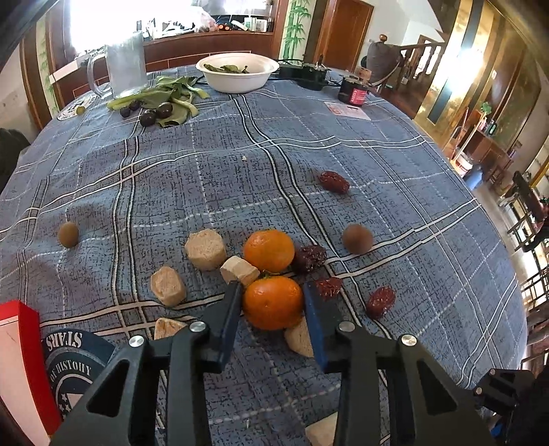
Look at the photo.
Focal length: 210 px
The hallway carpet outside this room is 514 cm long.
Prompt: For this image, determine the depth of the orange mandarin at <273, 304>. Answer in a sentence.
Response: The orange mandarin at <273, 304> is at a depth of 10.3 centimetres.

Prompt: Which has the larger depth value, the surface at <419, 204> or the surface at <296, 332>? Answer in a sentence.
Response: Of the surface at <419, 204> and the surface at <296, 332>, the one farther from the camera is the surface at <419, 204>.

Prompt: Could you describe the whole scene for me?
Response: A table covered in a dark blue cloth with pale lines has small round orange, brown and dark red items and pale chunks scattered over it. Two black gripper fingers reach in from the bottom of the view, while a white bowl, a clear pitcher and some green leaves sit toward the far side. Wooden furniture and a staircase can be seen in the background.

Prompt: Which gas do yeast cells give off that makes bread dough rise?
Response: Carbon dioxide

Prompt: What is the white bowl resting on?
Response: The white bowl is resting on the table covered with a dark blue cloth.

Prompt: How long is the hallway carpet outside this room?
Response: The hallway carpet outside this room is 514 cm long.

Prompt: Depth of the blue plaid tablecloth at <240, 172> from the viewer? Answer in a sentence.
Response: Measured from the camera, the blue plaid tablecloth at <240, 172> is 19.1 centimetres away.

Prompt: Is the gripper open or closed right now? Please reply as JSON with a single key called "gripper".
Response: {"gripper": "open"}

